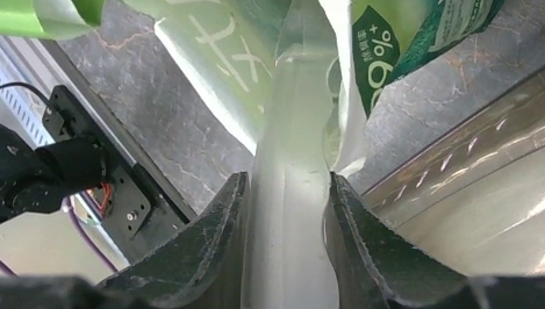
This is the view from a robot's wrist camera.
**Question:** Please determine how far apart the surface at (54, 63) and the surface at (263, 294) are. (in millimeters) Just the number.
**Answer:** 580

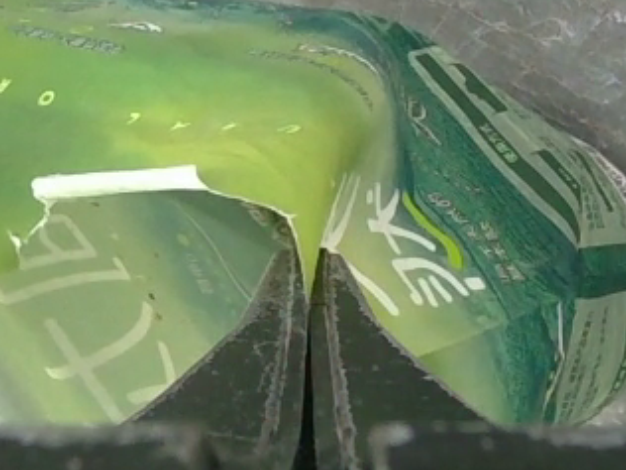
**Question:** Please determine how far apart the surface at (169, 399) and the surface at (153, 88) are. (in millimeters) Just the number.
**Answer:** 103

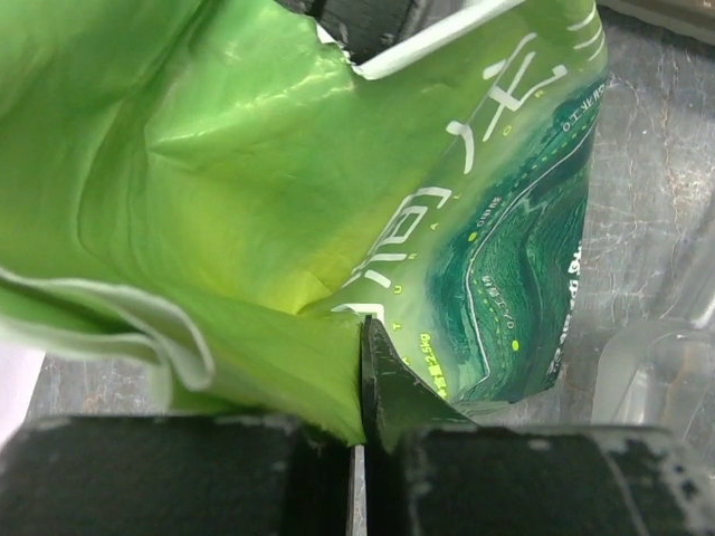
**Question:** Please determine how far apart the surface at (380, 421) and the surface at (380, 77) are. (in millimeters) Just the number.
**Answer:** 80

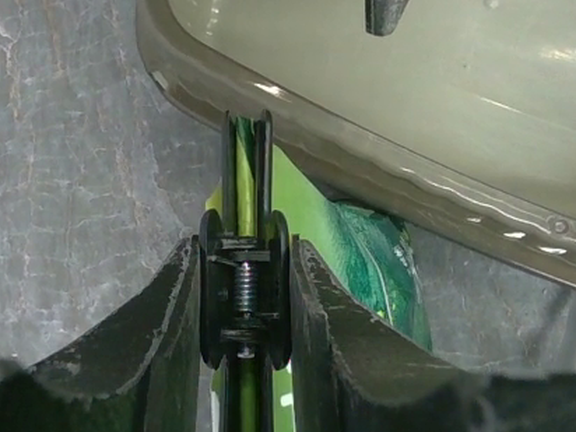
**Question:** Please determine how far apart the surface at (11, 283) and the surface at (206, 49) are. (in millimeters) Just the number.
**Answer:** 244

